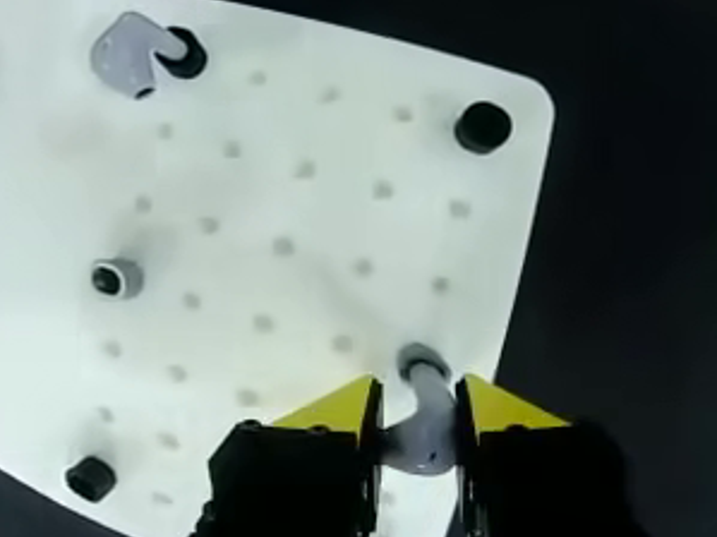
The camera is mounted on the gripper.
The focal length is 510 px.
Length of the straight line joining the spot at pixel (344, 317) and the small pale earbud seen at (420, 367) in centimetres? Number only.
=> 2.3
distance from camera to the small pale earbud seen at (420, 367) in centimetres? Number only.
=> 11.7
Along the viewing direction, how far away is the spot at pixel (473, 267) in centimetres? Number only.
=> 12.7
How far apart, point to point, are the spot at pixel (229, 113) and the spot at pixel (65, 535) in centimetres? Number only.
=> 15.1
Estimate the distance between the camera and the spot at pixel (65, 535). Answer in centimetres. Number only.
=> 13.6
